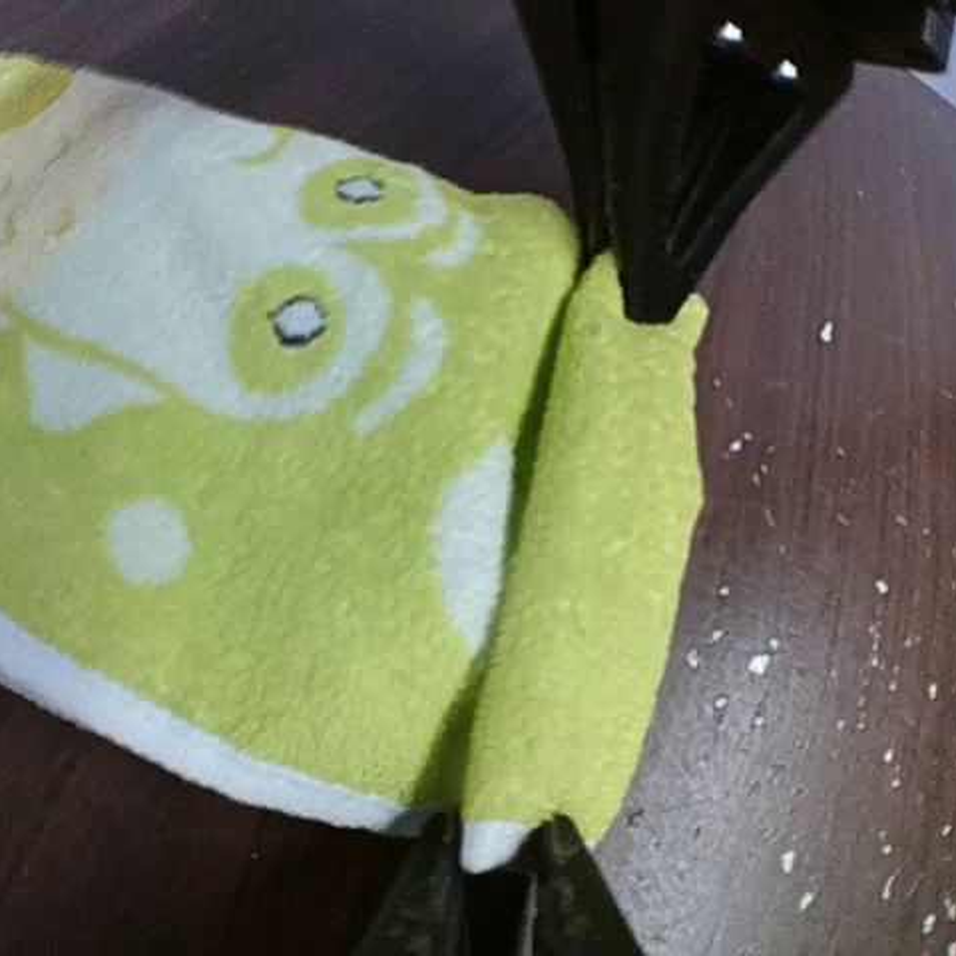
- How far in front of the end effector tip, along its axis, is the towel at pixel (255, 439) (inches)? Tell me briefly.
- That'd be 1.3 inches.
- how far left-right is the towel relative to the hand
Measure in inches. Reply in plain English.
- 1.5 inches to the left to line up with the towel.
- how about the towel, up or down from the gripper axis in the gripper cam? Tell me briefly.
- Move the hand up.
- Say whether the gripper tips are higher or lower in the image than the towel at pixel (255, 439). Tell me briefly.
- In the image, the gripper tips appear lower than the towel at pixel (255, 439).
